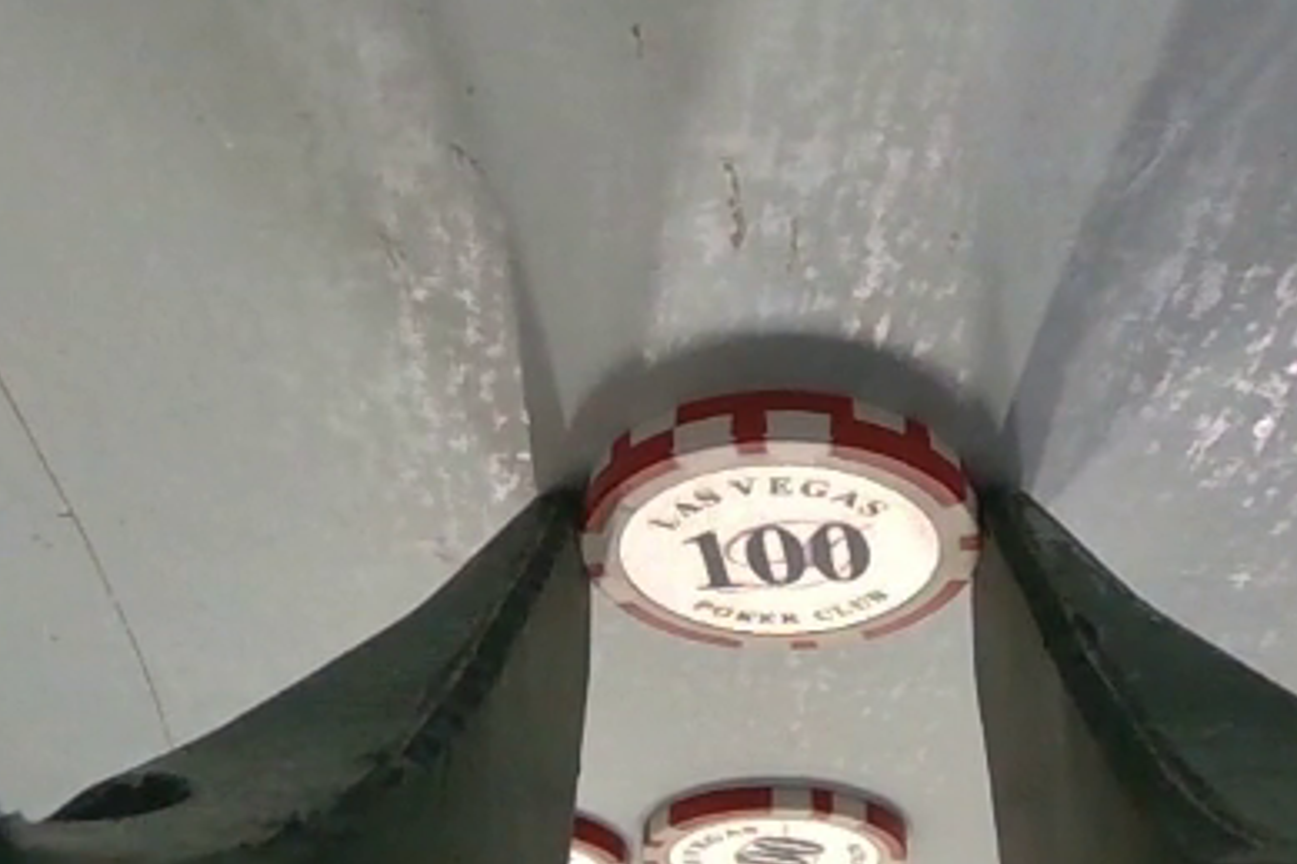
What's the depth to the red-and-white chip at [778, 508], in centimetres?
13.6 centimetres
Tell me how wide the red-and-white chip at [778, 508] is. Give it in centimetres.
3.7 centimetres
